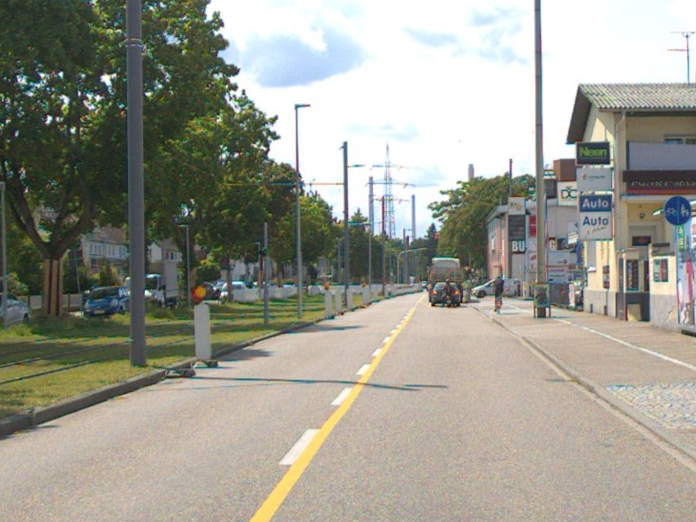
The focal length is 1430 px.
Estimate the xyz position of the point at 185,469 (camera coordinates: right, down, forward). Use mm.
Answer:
(-1344, 1663, 12069)

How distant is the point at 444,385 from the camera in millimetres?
20797

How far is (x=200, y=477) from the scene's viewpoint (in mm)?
11535

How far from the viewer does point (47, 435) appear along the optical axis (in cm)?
1591

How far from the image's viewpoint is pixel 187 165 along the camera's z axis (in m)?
71.6

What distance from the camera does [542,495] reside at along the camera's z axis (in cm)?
1019

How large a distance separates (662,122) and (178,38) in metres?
18.5

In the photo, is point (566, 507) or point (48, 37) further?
point (48, 37)

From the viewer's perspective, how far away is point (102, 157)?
5512 centimetres

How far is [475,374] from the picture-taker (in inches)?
919

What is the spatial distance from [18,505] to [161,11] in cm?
4630

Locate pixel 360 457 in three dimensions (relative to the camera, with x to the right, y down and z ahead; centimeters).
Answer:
(11, 164, 1248)

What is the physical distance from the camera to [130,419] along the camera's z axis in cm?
1724

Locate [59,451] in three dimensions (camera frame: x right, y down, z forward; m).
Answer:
(-2.77, 1.76, 14.13)

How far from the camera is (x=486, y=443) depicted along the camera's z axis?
532 inches

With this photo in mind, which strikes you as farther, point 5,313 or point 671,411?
point 5,313

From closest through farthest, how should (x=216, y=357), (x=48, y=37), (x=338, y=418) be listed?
1. (x=338, y=418)
2. (x=216, y=357)
3. (x=48, y=37)

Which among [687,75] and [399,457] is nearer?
[399,457]

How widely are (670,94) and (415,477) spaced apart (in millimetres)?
41888

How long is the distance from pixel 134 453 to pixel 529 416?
490cm

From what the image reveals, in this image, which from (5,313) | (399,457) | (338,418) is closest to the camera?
(399,457)

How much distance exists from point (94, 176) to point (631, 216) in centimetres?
2117

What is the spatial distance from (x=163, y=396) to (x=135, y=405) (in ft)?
3.94
